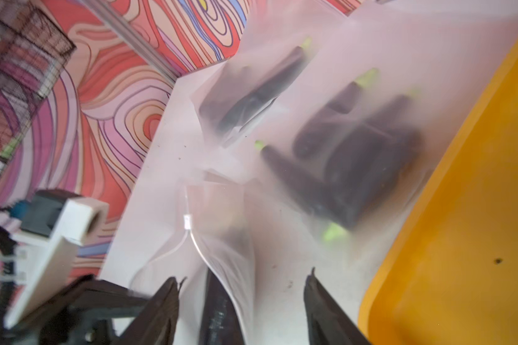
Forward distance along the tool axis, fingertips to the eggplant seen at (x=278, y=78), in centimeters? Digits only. 37.8
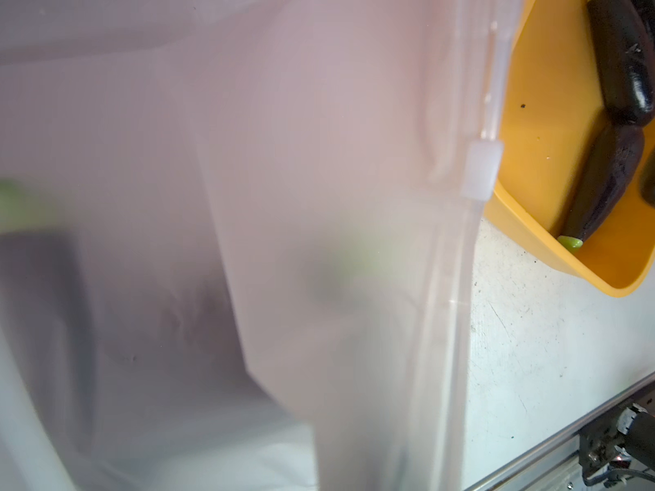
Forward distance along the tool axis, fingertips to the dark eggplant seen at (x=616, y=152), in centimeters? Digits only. 22.3
